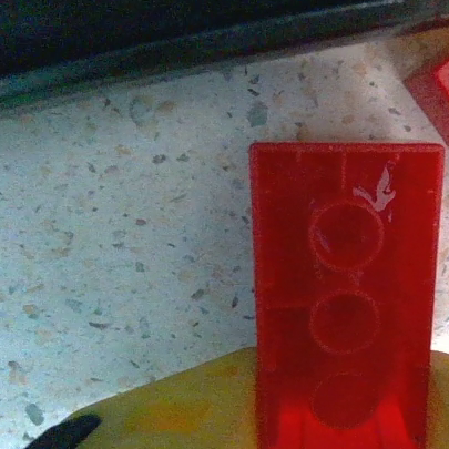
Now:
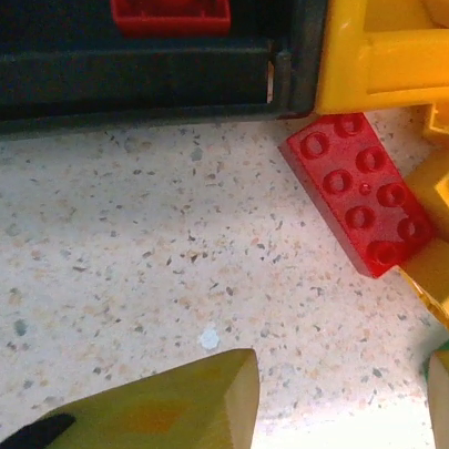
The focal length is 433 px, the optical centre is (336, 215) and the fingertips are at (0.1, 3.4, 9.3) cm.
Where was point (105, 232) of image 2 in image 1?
[127, 265]
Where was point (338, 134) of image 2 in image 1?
out of view
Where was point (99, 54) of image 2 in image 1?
out of view
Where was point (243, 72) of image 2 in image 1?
out of view
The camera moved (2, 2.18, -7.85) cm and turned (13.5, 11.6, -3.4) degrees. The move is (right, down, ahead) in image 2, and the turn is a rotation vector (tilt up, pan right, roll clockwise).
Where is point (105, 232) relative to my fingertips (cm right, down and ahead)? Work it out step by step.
Same point in image 1: (127, 265)
Lens distortion: small
With the camera's turn undone = (127, 265) rotated by (-13.5, -11.6, 3.4) degrees = (-19, 370)
Disparity in y = 370 - 232 = 138 px
Pixels from centre = 370 - 215 = 155 px
Depth = (focal length · move down - pixels from centre · move ahead) / disparity = (433 · 2.18 - 155 · (-7.85)) / 138 = (943.94 - (-1216.75)) / 138 = 2160.69 / 138 = 15.7 cm
Right of the camera = (x - centre x) · depth / focal length = (105 - 336) · 15.7 / 433 = -8.4 cm
Down from the camera = (y - centre y) · depth / focal length = (232 - 215) · 15.7 / 433 = 0.6 cm
From the fingertips = (right, down, depth) - fingertips = (-8.4, 0.6, 15.7) - (0.1, 3.4, 9.3) = (-8.5, -2.8, 6.4) cm
Between the fingers? no
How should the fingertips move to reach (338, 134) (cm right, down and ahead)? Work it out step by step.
Same point in image 1: out of view, so can't triangulate
Depth ≈ 16.3 cm
Right of the camera = (x - centre x) · depth / focal length = (338 - 336) · 16.3 / 433 = 0.1 cm
Down from the camera = (y - centre y) · depth / focal length = (134 - 215) · 16.3 / 433 = -3.0 cm
From the fingertips = (right, down, depth) - fingertips = (0.1, -3.0, 16.3) - (0.1, 3.4, 9.3) = (0.0, -6.4, 7.0) cm
Between the fingers? no
